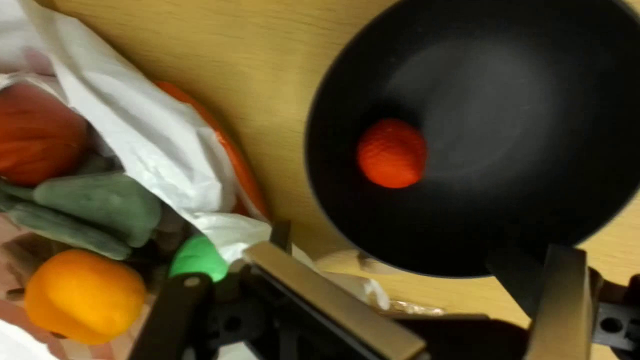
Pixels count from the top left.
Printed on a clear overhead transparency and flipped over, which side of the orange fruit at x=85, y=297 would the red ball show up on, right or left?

left

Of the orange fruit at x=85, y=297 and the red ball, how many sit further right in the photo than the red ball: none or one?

none

